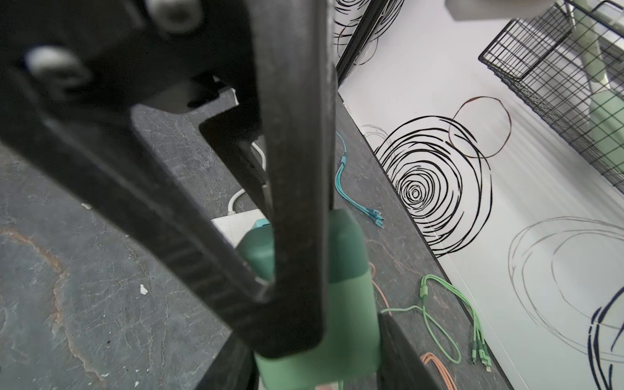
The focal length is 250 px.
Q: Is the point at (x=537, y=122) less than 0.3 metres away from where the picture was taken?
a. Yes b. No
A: b. No
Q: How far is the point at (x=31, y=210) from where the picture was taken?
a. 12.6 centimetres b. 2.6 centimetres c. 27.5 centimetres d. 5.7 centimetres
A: c. 27.5 centimetres
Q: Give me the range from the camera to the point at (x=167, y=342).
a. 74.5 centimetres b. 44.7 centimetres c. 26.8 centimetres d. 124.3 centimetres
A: c. 26.8 centimetres
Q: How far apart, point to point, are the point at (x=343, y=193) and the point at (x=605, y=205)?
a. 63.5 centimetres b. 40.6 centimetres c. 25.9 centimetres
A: b. 40.6 centimetres
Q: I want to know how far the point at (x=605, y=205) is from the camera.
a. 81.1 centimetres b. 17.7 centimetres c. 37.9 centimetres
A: c. 37.9 centimetres
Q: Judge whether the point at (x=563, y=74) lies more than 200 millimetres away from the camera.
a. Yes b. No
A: a. Yes
